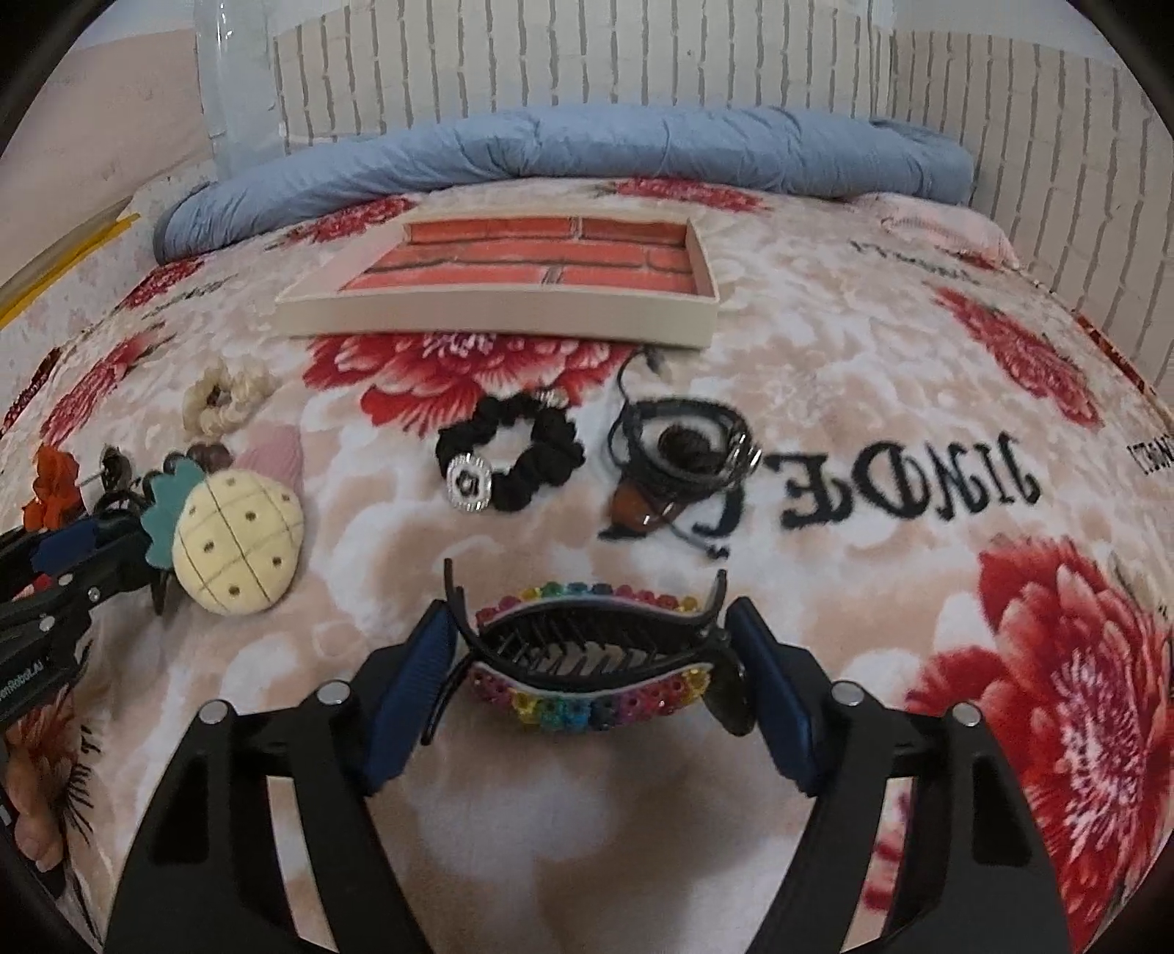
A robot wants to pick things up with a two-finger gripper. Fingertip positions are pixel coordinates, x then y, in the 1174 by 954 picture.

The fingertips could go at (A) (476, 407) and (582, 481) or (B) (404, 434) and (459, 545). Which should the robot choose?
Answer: A

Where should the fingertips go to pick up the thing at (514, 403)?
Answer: [[434, 428], [591, 426]]

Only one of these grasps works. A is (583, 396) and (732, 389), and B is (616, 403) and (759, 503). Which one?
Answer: B

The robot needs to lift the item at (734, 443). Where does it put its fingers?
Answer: [[603, 455], [759, 440]]

